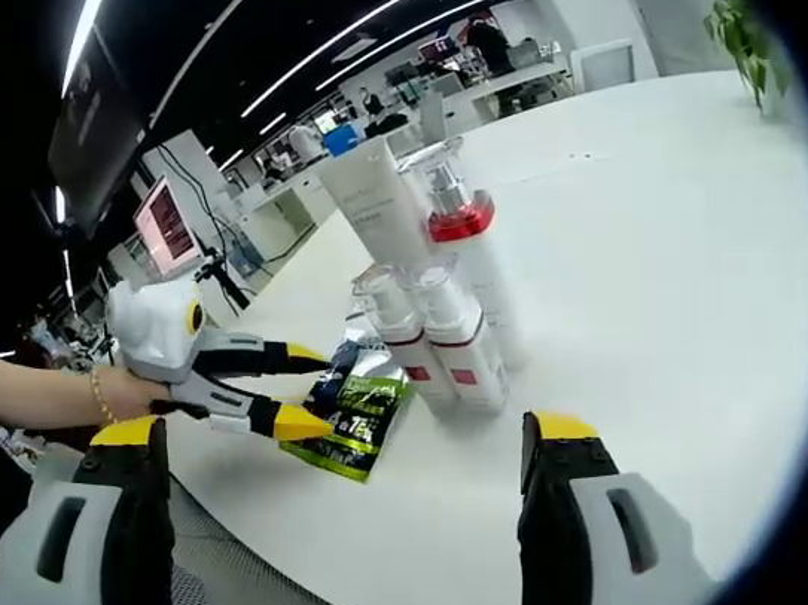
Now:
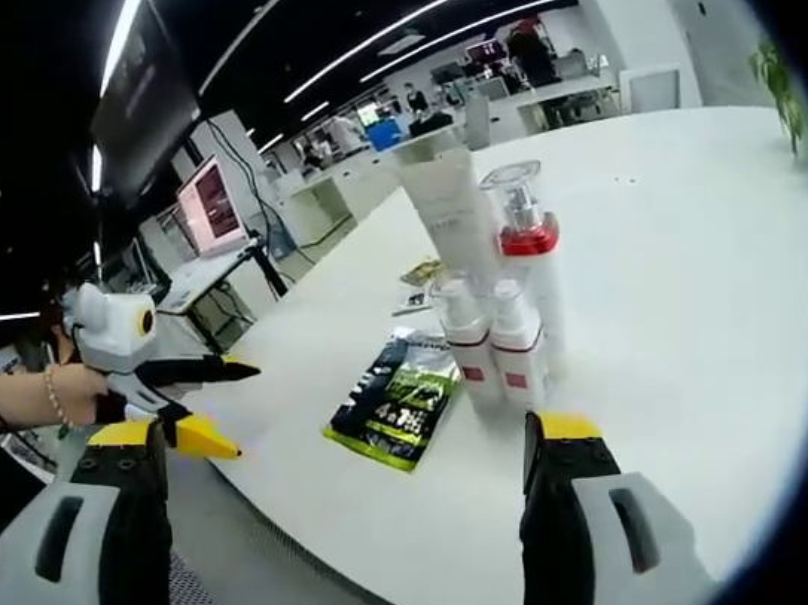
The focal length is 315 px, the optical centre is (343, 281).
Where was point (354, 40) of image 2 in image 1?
[307, 49]
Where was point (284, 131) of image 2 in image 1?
[244, 146]
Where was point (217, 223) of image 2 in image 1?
[174, 244]
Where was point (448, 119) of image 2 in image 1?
[403, 119]
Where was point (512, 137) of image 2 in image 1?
[466, 129]
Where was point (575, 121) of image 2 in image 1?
[528, 107]
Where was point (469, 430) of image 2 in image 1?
[425, 433]
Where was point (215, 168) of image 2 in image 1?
[165, 189]
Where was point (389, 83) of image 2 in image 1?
[344, 90]
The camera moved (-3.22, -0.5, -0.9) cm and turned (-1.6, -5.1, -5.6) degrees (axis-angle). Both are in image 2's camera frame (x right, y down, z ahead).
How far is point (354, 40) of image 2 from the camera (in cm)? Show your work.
In image 1: (307, 49)
Lens distortion: too large to triangulate
Depth ≈ 386.0 cm
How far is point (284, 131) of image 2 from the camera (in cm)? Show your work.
In image 1: (244, 146)
Lens distortion: too large to triangulate
Depth ≈ 511.1 cm
